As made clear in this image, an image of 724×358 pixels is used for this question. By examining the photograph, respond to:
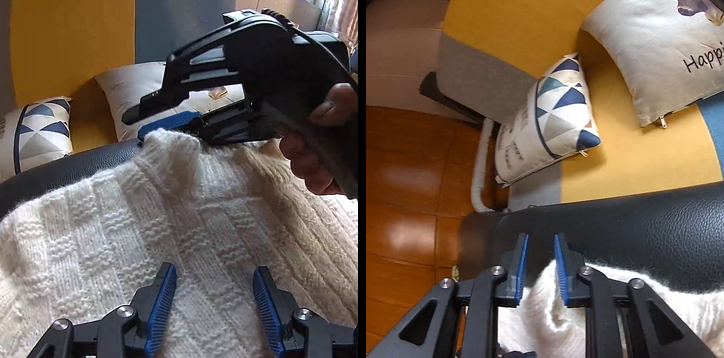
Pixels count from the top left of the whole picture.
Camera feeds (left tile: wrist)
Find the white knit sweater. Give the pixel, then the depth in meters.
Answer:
[207,247], 0.126 meters

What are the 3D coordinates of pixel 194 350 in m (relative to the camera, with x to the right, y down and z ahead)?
(0.004, 0.080, 0.082)

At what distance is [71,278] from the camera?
0.105 m

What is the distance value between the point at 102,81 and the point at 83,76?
0.076 metres

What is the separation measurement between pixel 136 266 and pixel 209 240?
46mm

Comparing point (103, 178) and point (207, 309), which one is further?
point (103, 178)

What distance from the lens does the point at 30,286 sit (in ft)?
0.312

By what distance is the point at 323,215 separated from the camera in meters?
0.147

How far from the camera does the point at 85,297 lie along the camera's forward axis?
0.098m

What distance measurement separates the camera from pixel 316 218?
0.144 metres

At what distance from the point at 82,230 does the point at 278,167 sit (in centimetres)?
16.2

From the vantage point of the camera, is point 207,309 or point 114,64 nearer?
point 207,309

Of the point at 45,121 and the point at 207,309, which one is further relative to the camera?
the point at 45,121

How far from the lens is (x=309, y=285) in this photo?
10.7cm

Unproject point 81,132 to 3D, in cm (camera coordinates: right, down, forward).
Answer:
(-26.2, -13.0, 54.8)

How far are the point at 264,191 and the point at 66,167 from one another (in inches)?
7.31

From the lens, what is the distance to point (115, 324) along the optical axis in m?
0.059

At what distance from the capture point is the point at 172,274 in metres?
0.105
